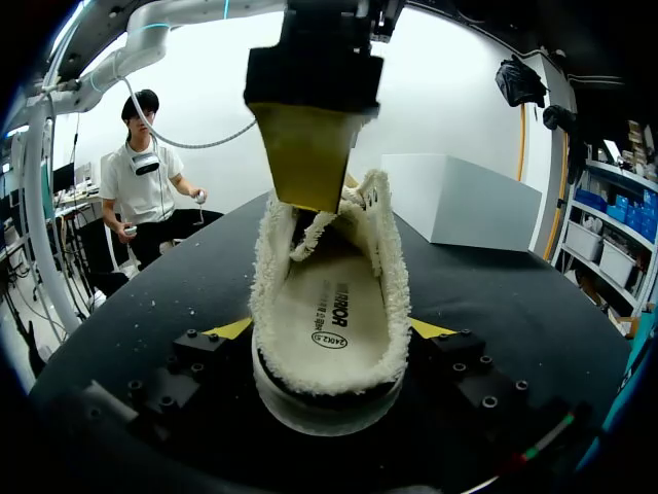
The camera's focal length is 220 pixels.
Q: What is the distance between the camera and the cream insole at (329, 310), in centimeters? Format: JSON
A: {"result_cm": 12.0}
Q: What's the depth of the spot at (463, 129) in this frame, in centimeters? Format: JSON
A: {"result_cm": 111.2}
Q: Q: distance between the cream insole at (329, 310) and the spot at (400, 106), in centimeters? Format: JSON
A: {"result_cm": 142.9}
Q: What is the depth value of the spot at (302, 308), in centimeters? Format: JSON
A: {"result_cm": 11.9}
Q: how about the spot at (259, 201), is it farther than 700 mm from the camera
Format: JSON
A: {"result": false}
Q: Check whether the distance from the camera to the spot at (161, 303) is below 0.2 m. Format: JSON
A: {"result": true}
